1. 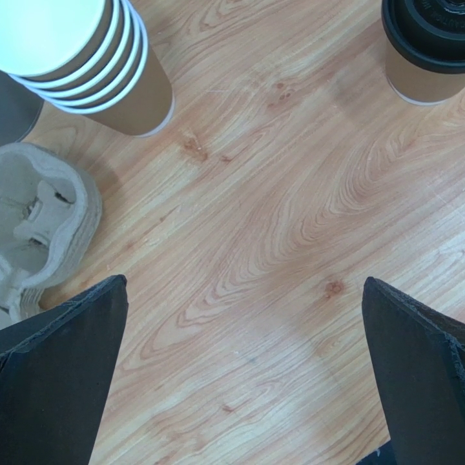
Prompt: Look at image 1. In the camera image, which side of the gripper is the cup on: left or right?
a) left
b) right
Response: a

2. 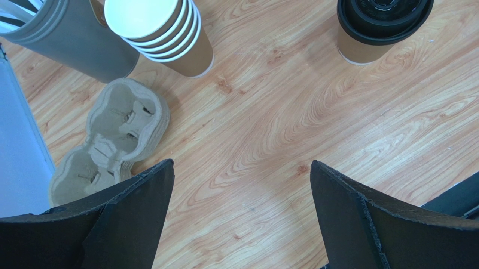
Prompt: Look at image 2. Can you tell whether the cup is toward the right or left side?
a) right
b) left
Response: a

